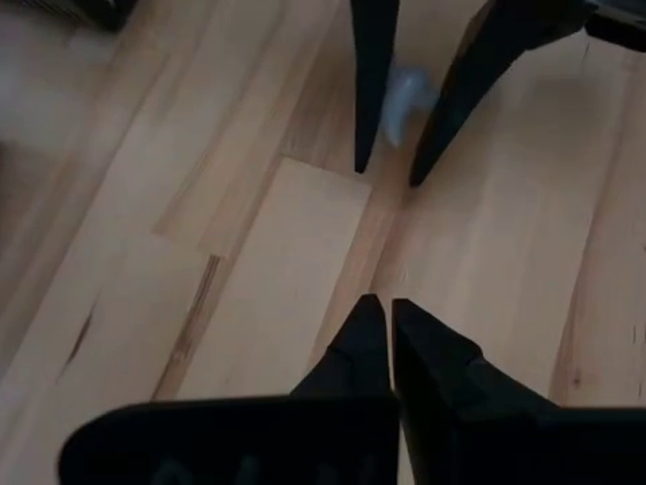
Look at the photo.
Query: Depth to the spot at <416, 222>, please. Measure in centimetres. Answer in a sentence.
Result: Along the camera's viewing axis, the spot at <416, 222> is 17.8 cm out.
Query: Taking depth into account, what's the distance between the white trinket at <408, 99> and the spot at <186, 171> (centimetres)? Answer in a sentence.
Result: The estimated distance from the spot at <186, 171> to the white trinket at <408, 99> is 9.8 cm.
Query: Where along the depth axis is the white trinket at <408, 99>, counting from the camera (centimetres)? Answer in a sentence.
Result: By my estimate, the white trinket at <408, 99> is 17.1 cm from the camera.
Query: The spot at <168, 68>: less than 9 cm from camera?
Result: No
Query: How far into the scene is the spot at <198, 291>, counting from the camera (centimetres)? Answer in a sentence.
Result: The range from the camera to the spot at <198, 291> is 18.0 cm.
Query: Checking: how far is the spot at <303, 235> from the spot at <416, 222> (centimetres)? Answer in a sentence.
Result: Measured in 3D, the distance from the spot at <303, 235> to the spot at <416, 222> is 4.7 cm.
